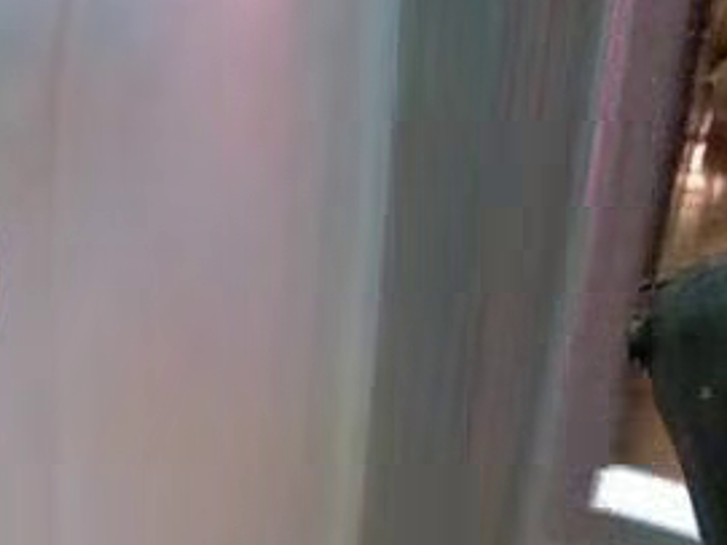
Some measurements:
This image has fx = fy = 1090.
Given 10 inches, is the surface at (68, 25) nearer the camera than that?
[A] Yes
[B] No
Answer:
[A] Yes
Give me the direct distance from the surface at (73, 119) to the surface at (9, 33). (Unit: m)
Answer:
0.015 metres
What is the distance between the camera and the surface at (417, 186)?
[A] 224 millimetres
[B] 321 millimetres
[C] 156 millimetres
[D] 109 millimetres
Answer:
[C] 156 millimetres
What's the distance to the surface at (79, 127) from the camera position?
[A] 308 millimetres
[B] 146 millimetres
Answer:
[B] 146 millimetres
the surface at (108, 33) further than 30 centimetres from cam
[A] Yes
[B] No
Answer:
[B] No
